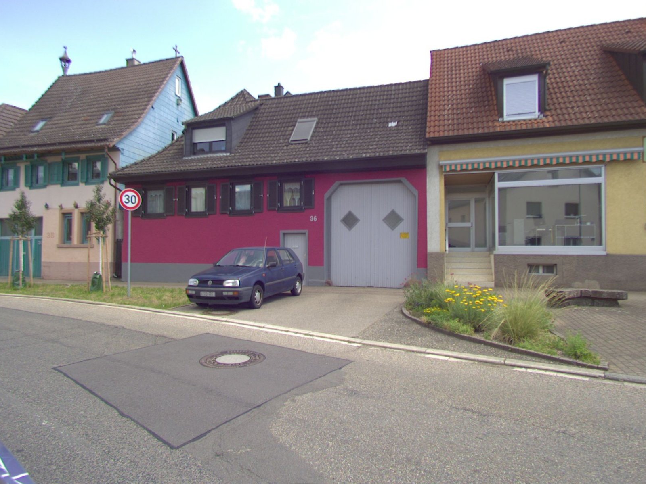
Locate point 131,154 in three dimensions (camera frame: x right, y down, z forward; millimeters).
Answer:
(-8989, -3999, 18532)

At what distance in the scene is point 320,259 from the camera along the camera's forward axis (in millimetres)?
14604

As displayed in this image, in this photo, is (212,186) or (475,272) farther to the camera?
(212,186)

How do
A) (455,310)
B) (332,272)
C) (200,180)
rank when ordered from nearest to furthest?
(455,310)
(332,272)
(200,180)

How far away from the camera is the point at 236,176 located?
50.2 ft

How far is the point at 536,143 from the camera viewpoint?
12662mm

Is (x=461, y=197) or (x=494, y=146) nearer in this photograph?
(x=494, y=146)

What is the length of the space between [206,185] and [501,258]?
36.4 ft

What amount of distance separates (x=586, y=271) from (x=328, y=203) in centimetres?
828

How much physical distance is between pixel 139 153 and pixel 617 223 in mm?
19100

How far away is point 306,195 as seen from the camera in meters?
14.8

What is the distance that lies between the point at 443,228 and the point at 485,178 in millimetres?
2352

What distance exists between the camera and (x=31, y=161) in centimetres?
1892

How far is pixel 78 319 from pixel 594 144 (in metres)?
14.4

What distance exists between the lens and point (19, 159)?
63.2 feet

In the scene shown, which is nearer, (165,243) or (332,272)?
(332,272)

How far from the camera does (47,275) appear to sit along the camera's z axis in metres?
18.5

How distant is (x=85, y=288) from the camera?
1491cm

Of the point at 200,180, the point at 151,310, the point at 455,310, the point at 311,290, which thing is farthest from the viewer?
the point at 200,180

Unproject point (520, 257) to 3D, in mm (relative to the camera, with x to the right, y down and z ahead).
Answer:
(6048, 464, 12636)

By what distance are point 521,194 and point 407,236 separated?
5.92m

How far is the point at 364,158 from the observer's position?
13.5m

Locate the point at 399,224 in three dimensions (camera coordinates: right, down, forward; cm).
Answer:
(261, -59, 1404)
